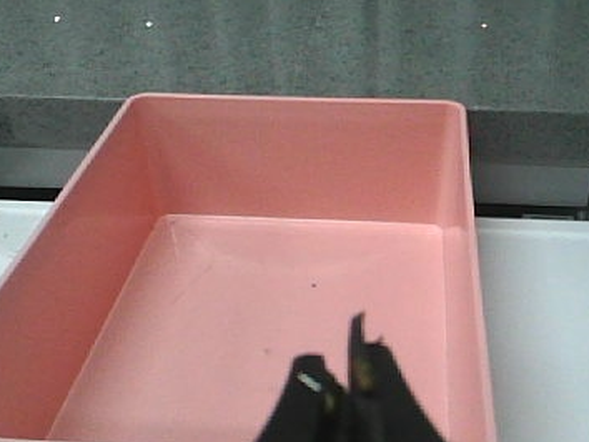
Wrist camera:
The distance between the lens and pixel (74, 130) is 62.4 cm.
Comparing pixel (551, 348) with pixel (363, 245), the nearer to the camera is pixel (551, 348).
Weighing the pink bin at (301, 118) against pixel (470, 221) for camera distance, the nearer is pixel (470, 221).
Of pixel (143, 45) and pixel (258, 155), the more distant from the viewpoint is pixel (143, 45).
Relative to the camera, pixel (25, 100) sits at a depth of 61.4 cm.
A string stretched from pixel (74, 130) to the pink bin at (301, 118) would measure 17.8 cm.
